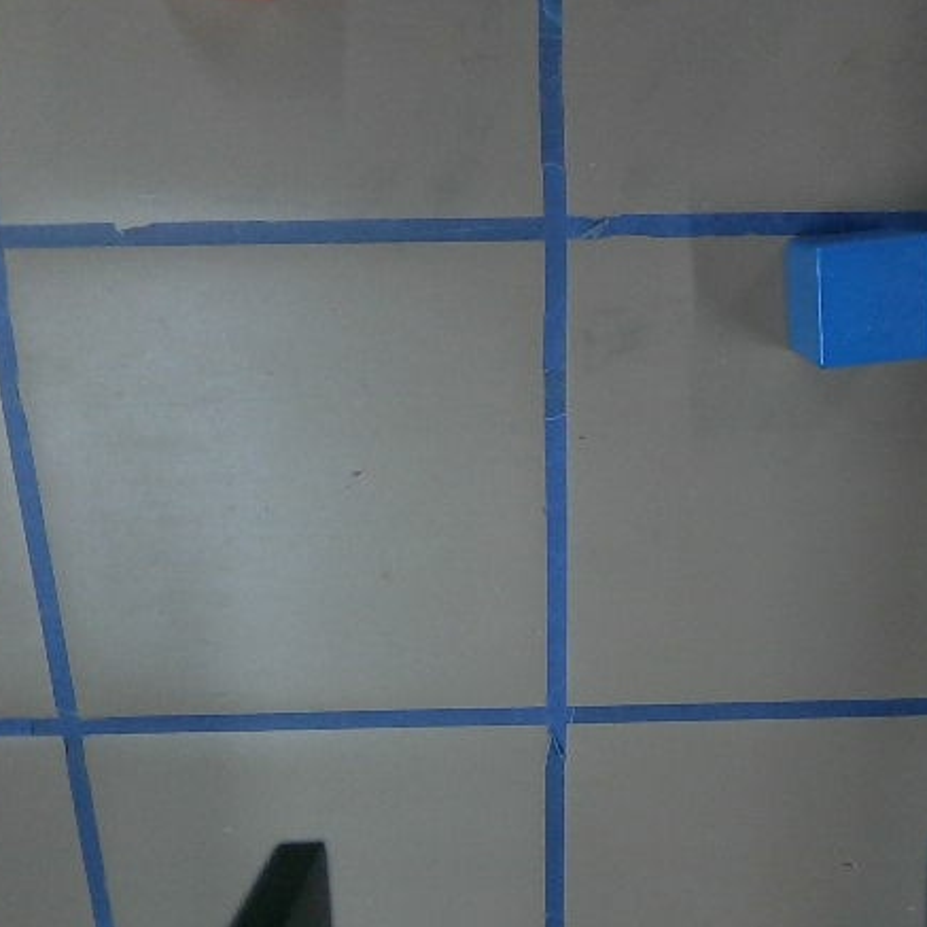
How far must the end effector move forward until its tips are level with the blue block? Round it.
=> 25 cm.
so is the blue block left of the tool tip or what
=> No.
